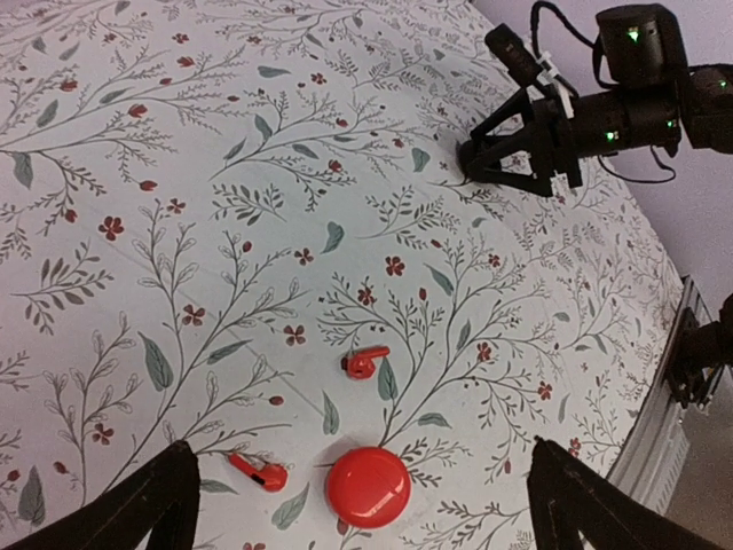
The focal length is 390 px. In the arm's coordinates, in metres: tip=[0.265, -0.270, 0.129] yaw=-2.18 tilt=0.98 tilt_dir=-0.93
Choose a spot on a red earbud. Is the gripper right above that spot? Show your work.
Red earbud: at (273, 476)
Spot straight below the gripper: (269, 457)
Gap right in the image ≈ 0.000 m
Gap up in the image ≈ -0.011 m
Image right, in the arm's axes = (cos(yaw), sin(yaw)) = (cos(-2.18), sin(-2.18)) = (-0.572, -0.820)
Image up, in the arm's axes = (-sin(yaw), cos(yaw)) = (0.820, -0.572)
Move = gap right × image right + gap up × image up = 0.000 × (-0.572, -0.820) + (-0.011) × (0.820, -0.572) = (-0.009, 0.006) m
New position = tip + move = (0.265, -0.270) + (-0.009, 0.006) = (0.256, -0.264) m
Distance to move = √((-0.009)² + 0.006²) = 0.011 m
Lined up (within 0.02 m)? 0.011 < 0.02, so yes
